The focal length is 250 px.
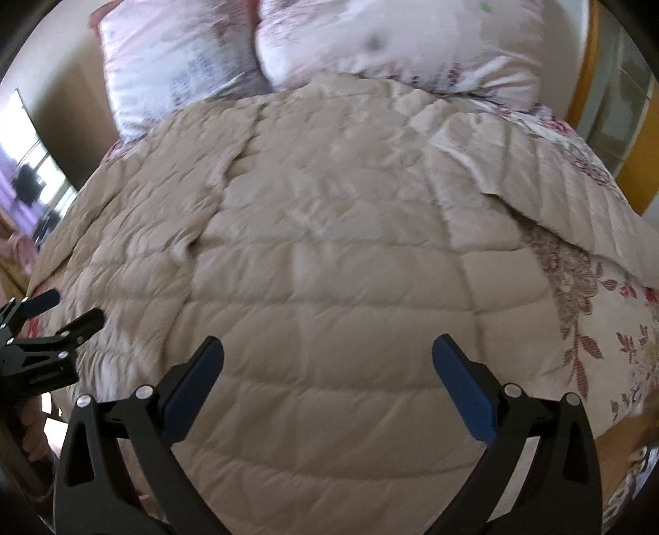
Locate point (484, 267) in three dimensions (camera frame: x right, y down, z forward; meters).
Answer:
(0.098, -0.001, 0.135)

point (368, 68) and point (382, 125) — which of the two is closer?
point (382, 125)

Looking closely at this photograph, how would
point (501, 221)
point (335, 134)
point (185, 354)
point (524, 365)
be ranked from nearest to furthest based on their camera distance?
point (524, 365) → point (185, 354) → point (501, 221) → point (335, 134)

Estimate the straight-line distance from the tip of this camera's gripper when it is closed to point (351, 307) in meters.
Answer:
0.020

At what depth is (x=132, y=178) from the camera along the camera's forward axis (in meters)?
0.267

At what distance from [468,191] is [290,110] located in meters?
0.242

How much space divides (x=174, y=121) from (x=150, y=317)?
14.24 inches

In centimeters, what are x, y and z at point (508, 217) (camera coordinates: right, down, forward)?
(13.8, -3.9, 15.4)

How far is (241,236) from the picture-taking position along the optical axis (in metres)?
0.164

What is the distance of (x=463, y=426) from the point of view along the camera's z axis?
0.296ft

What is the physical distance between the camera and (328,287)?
0.138 metres

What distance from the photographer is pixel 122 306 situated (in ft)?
0.468

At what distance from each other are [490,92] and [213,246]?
19.53 inches

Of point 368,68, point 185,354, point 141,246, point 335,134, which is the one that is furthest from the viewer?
point 368,68

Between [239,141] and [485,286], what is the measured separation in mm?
281

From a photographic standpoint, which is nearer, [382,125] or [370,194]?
[370,194]

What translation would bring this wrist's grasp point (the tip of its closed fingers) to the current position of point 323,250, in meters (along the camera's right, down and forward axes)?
(-0.004, -0.047, 0.022)

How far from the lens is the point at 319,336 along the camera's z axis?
12.3cm

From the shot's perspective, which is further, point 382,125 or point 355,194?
point 382,125

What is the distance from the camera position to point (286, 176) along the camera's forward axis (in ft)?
0.648

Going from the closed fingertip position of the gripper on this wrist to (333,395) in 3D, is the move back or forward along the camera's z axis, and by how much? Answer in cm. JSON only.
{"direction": "back", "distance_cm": 2.2}

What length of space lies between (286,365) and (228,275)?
0.067m

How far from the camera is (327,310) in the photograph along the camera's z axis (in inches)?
5.14

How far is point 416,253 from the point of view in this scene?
0.476 ft

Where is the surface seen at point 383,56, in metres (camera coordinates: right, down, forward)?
(0.085, -0.324, 0.276)

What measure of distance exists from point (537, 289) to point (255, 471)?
0.191 meters

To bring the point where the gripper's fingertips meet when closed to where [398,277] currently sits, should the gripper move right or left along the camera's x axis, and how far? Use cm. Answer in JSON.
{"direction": "right", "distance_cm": 3.8}
